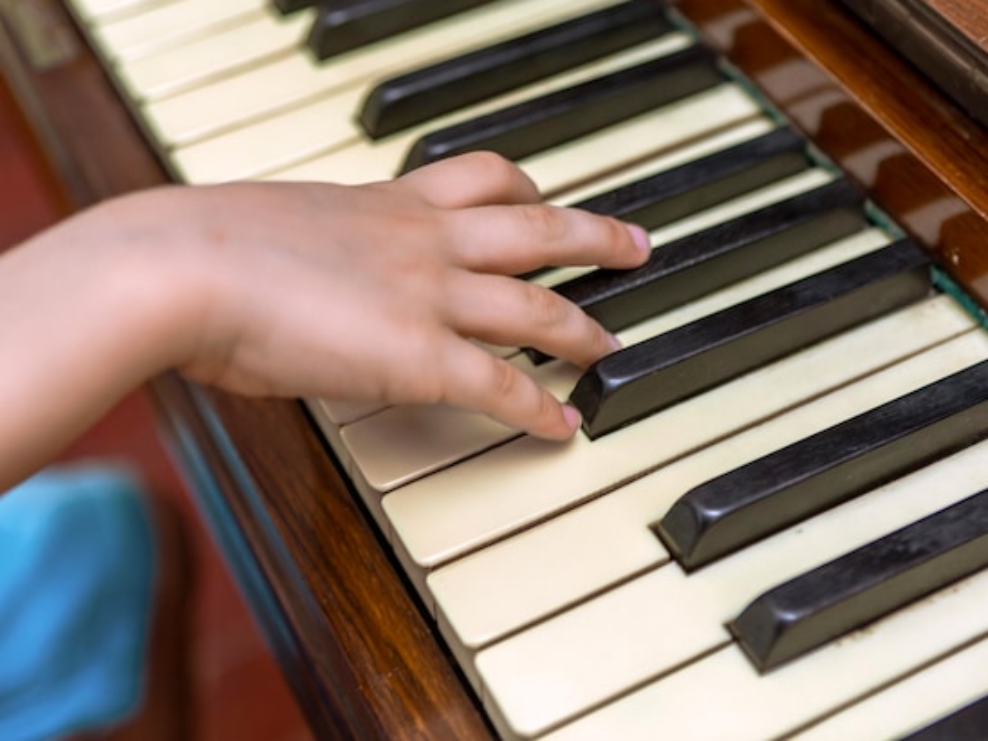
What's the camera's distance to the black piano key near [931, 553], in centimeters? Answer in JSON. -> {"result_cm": 48.4}
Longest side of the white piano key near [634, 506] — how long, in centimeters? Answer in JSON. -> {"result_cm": 13.6}
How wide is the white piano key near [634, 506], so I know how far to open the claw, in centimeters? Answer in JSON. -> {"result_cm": 1.9}
